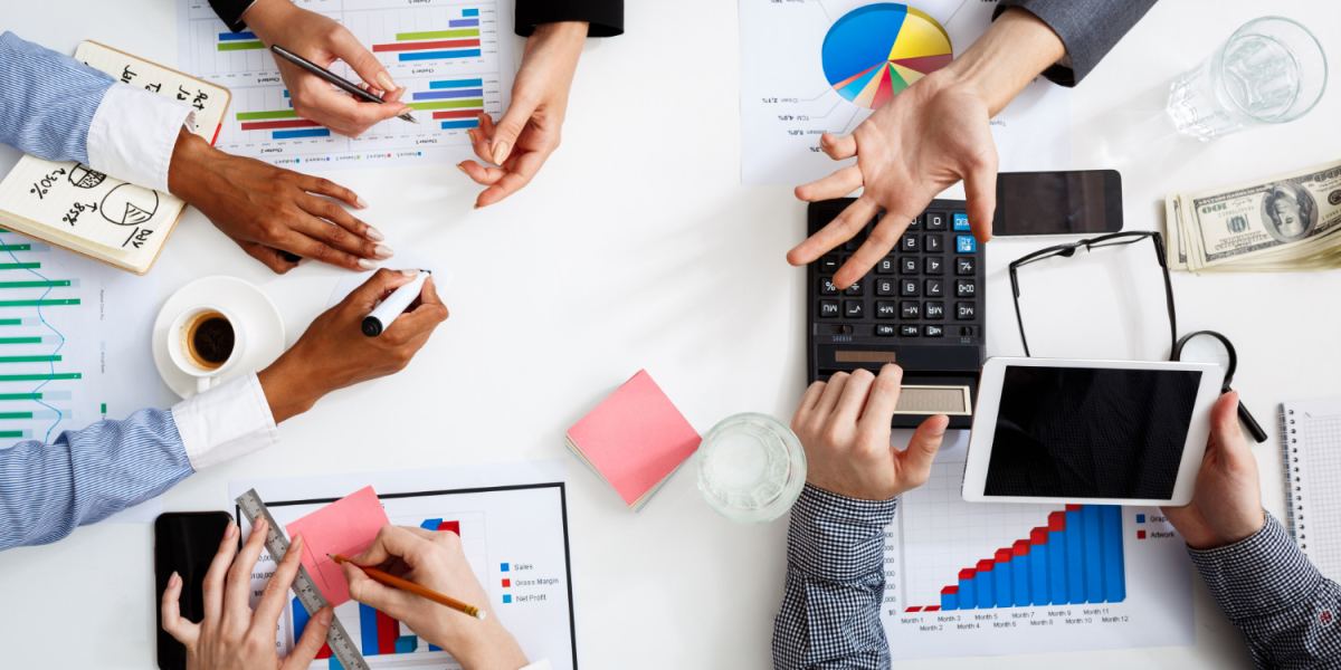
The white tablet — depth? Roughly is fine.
Estimated at 75 centimeters.
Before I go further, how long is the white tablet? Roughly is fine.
19 centimeters.
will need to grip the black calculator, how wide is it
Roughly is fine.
15 centimeters
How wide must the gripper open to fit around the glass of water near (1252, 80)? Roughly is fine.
Around 8 centimeters across.
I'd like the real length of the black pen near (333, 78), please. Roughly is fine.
I'd guess 13 centimeters.
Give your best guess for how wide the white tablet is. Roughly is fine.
Something like 11 centimeters.
